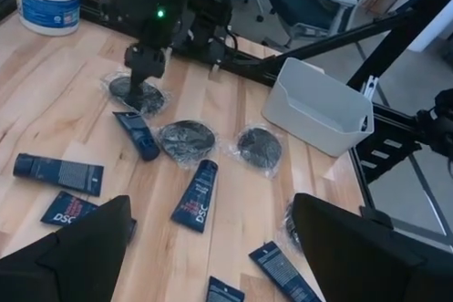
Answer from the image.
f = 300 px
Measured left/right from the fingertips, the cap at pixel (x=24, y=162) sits 205 mm left.
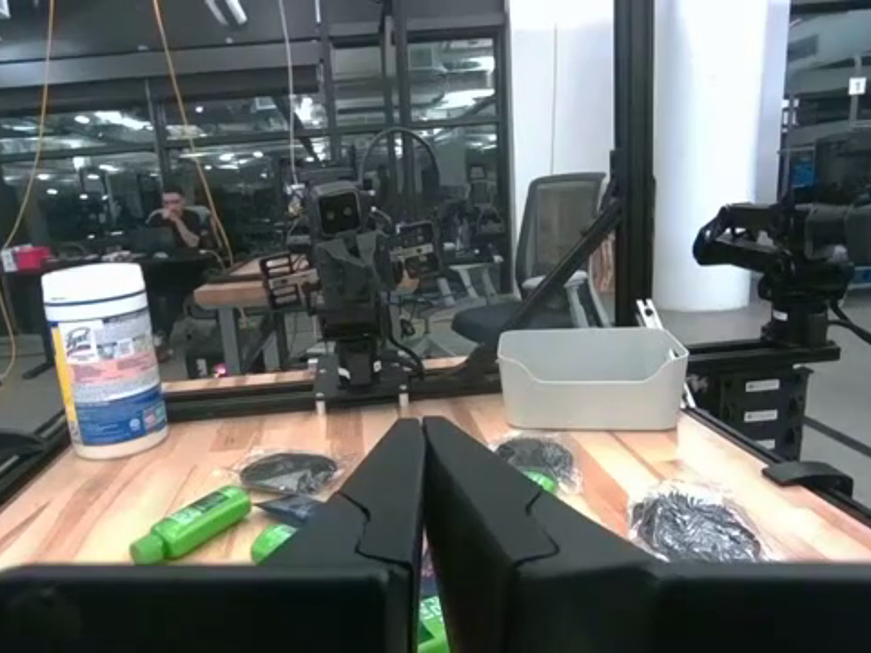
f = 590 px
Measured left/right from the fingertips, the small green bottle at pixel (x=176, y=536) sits 163 mm left.
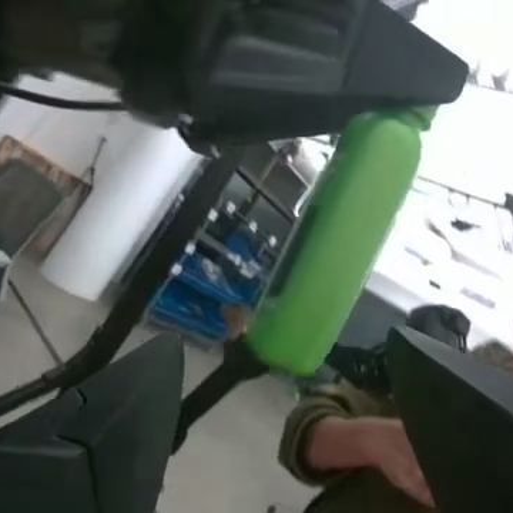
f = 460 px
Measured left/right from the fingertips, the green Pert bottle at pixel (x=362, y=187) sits 22 mm right.
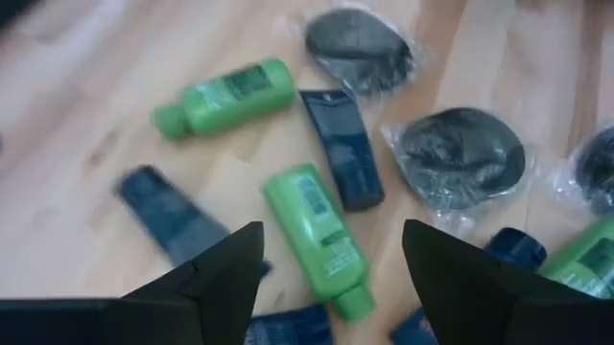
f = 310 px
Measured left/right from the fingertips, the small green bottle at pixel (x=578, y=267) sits 154 mm right.
